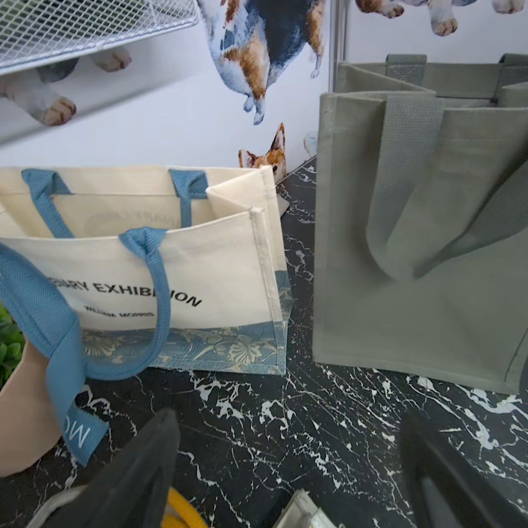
the grey handle strap at (520,199) horizontal side vs hand: right
fingers-to-bag at (464,199) vertical offset, gripper frame: up by 0.018m
sideways move to the bag at (464,199): right by 0.146m
